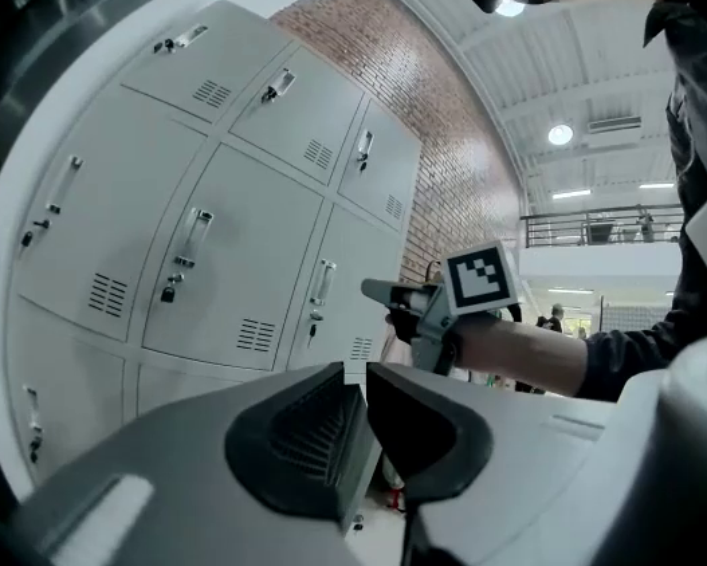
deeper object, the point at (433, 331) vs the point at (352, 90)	the point at (352, 90)
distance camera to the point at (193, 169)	29 cm
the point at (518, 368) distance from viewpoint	16 cm
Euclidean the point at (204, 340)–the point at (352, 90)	80 cm
